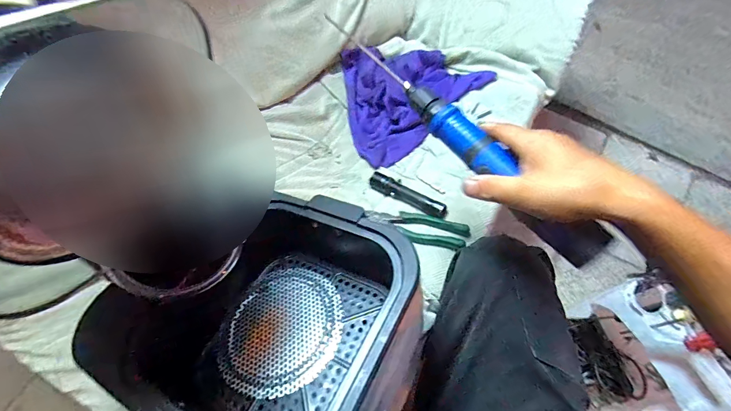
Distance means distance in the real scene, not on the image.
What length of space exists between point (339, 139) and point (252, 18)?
0.274 meters

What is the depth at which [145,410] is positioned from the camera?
31.6 cm

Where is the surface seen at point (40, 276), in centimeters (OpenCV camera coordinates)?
(-48.1, 10.6, 52.3)

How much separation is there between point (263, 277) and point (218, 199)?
0.139 metres

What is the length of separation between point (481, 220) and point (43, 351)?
68.5 centimetres

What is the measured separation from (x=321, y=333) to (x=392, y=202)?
28.2 centimetres

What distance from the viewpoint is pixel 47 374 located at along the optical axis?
0.502m

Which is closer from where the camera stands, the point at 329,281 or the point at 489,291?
the point at 489,291

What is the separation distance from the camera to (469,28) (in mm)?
741

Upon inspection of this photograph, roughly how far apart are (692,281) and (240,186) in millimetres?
463

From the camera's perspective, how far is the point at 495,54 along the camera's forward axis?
0.711m

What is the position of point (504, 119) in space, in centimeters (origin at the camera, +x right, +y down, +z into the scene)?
(26.2, -16.2, 66.6)

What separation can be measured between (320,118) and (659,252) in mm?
589

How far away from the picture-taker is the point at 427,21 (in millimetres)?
772

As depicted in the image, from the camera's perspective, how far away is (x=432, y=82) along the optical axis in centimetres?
70.2

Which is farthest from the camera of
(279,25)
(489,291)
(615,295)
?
(279,25)

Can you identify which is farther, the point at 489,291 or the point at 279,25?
the point at 279,25

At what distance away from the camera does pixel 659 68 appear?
1.135 metres

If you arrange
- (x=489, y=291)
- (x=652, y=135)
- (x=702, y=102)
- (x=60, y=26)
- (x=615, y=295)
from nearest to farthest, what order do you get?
(x=60, y=26)
(x=489, y=291)
(x=615, y=295)
(x=702, y=102)
(x=652, y=135)

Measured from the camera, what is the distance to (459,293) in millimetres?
466

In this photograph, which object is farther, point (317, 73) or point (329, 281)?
point (317, 73)

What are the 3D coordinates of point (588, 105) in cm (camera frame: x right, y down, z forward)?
(68.0, -30.6, 107.9)

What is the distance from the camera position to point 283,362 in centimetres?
42.4
